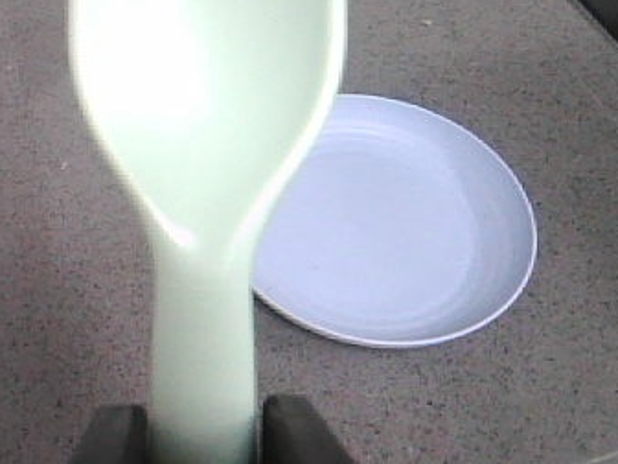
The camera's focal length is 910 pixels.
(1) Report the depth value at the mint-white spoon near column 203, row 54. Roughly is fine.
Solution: Around 0.14 m.
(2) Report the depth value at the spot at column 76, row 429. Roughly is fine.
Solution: Around 0.52 m.
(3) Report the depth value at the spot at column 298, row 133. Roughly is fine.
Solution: Around 0.14 m.
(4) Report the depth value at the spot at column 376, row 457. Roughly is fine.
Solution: Around 0.54 m.
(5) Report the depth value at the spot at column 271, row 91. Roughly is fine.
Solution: Around 0.14 m.
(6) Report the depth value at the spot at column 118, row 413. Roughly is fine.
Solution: Around 0.11 m.
